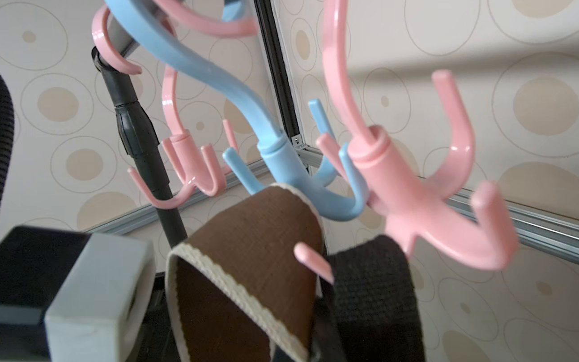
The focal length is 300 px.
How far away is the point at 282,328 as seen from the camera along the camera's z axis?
0.08 metres

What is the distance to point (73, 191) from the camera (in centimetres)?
60.6

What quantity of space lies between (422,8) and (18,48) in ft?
2.13

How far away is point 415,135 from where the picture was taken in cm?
44.8

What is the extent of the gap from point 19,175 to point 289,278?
67.5 centimetres

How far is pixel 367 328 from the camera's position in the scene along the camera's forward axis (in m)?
0.09

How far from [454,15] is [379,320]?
14.30 inches

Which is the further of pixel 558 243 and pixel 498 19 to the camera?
pixel 558 243

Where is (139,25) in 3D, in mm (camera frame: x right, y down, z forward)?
(-36, -35, 70)

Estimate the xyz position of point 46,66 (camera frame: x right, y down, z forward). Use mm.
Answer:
(-428, -191, 539)

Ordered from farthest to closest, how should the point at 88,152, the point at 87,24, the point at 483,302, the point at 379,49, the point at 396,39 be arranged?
the point at 88,152 > the point at 87,24 > the point at 483,302 > the point at 379,49 > the point at 396,39

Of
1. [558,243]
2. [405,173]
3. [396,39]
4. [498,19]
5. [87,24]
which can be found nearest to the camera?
[405,173]

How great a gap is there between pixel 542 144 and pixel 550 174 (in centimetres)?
3.2

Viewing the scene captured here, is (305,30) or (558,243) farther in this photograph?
(305,30)

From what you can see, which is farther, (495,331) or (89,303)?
(495,331)

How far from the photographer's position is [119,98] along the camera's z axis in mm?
313

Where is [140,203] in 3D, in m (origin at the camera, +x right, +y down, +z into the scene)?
(-0.313, 0.040, 0.667)

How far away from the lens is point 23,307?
0.300ft

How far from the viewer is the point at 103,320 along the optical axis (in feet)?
0.31

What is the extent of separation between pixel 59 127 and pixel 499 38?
0.70m

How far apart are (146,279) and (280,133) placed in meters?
0.07

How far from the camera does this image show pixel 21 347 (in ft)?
0.32

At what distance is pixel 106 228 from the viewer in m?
0.63
